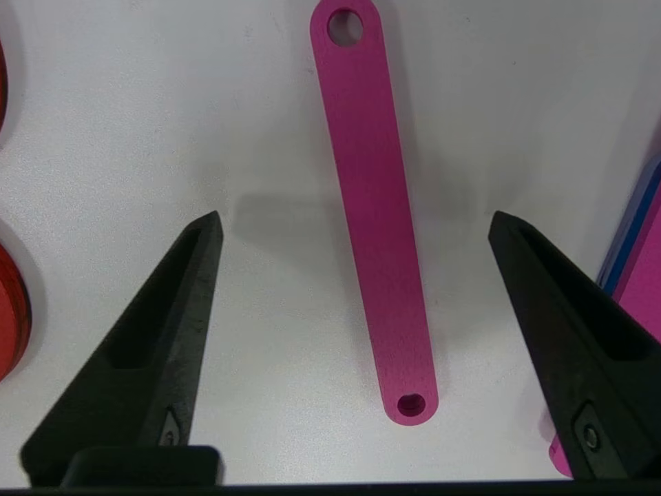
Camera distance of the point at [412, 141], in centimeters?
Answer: It's about 12.4 cm away.
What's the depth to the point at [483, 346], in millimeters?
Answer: About 144 mm.
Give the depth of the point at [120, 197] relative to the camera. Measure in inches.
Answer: Its depth is about 5.0 in.
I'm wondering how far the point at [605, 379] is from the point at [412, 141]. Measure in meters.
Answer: I'd say 0.076 m.
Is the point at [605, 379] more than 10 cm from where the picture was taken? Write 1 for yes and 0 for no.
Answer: 0
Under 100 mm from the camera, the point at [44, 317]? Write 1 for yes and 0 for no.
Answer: 0
